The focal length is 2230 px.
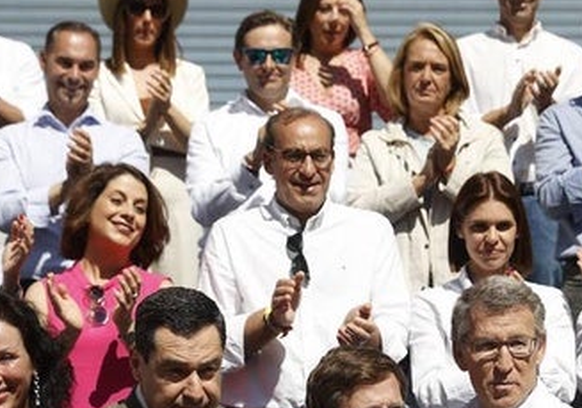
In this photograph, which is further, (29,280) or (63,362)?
(29,280)

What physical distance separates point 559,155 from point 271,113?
1.14 m

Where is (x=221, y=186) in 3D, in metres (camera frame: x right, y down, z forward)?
(-0.25, -0.06, 8.22)

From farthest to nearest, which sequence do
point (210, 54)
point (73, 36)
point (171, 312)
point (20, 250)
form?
point (210, 54)
point (73, 36)
point (20, 250)
point (171, 312)

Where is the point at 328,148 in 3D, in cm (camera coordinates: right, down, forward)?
(13, -19, 759)

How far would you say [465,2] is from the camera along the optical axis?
11.7 metres

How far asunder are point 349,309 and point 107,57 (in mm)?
3278

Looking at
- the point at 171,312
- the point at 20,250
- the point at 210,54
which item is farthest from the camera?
the point at 210,54

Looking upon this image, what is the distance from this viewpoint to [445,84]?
8640mm

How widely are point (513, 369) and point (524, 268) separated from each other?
1.71 metres

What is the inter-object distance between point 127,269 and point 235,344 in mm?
418

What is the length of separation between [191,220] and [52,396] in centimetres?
306

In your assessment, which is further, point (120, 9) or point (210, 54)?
point (210, 54)

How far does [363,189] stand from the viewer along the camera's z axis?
8444 mm

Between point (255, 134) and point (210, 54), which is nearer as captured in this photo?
point (255, 134)

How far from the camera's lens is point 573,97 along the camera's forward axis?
8992 millimetres

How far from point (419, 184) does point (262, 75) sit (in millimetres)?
803

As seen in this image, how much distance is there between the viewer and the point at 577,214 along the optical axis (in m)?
8.36

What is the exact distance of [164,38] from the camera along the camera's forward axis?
9385mm

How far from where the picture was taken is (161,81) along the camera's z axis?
8805mm

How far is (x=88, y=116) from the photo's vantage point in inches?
342

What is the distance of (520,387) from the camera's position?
588 centimetres

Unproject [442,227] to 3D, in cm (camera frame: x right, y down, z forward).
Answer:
(58, 9, 851)
